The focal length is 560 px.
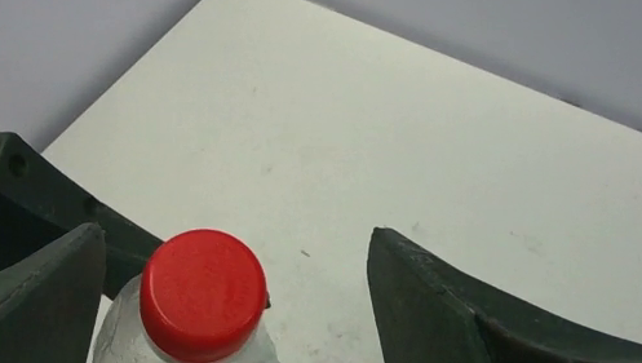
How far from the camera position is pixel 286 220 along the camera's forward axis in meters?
0.673

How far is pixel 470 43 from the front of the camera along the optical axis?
30.22 inches

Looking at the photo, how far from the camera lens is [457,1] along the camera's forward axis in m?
0.725

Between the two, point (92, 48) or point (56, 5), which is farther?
point (92, 48)

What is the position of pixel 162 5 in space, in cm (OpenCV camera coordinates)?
(-24.4, -27.0, 83.0)

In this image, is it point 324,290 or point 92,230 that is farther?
point 324,290

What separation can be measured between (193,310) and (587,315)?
0.569m

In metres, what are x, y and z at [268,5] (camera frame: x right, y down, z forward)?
(-0.085, -0.276, 0.871)

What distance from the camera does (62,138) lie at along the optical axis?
74.7cm

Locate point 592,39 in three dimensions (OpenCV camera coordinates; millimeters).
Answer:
(302, -161, 668)

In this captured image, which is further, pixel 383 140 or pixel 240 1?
pixel 240 1

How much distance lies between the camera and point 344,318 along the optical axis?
609 mm

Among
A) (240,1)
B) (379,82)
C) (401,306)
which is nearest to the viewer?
(401,306)

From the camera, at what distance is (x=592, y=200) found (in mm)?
676

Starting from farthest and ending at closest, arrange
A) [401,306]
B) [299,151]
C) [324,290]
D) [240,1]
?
1. [240,1]
2. [299,151]
3. [324,290]
4. [401,306]

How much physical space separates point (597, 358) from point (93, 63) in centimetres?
80.5

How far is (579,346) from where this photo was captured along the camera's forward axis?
7.5 centimetres

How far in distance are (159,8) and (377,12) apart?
0.329m

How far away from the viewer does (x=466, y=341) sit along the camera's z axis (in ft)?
0.289

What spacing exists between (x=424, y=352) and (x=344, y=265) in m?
0.537

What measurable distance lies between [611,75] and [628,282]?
0.237m

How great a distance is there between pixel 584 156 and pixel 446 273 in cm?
66.3

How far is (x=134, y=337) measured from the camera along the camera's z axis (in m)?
0.174
